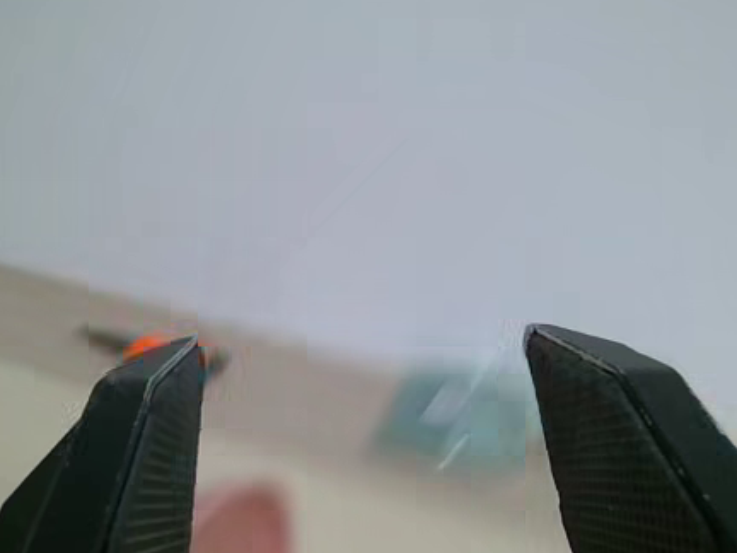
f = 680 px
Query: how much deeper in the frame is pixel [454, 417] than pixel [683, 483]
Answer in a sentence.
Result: From the camera, pixel [454, 417] is more distant than pixel [683, 483] by 50.6 centimeters.
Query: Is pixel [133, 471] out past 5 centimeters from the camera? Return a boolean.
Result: True
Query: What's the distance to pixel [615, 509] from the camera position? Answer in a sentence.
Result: The range from the camera to pixel [615, 509] is 7.6 centimeters.
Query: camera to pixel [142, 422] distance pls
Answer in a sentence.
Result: Pixel [142, 422] lies at roughly 6.9 centimeters from the camera.
